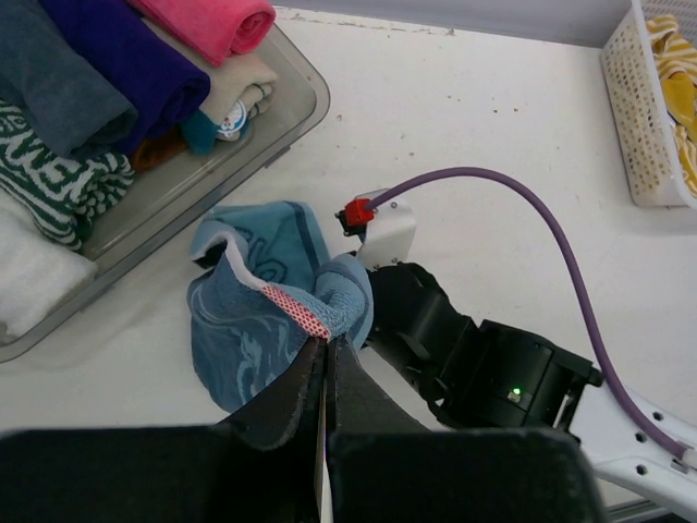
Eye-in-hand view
### What's the 3D distance the spot at (166, 170) to the spot at (329, 148), in centimeters? A rough figure will do.
about 20 centimetres

### What's the 3D distance the spot at (527, 180) to the spot at (423, 255), in centimeters? A rough figure will do.
about 21 centimetres

### What's the 3D distance the spot at (512, 246) to the spot at (419, 52), in centimeters? A rough figure will do.
about 31 centimetres

### Work out which of the spot at (62, 181) and the spot at (423, 255) is closer to the camera.
the spot at (62, 181)

### I'd like the distance from the camera to the spot at (419, 52). In centimeters, please. A rough figure will do.
about 61 centimetres

### Is the spot at (512, 246) or is the spot at (166, 170) the farther one from the camera?
the spot at (512, 246)

### The spot at (527, 180) is how far from the camera, in centimeters? A rough figure will do.
about 62 centimetres

### What's the range from the camera to the spot at (329, 148), in centimeters? A rough figure will do.
about 55 centimetres

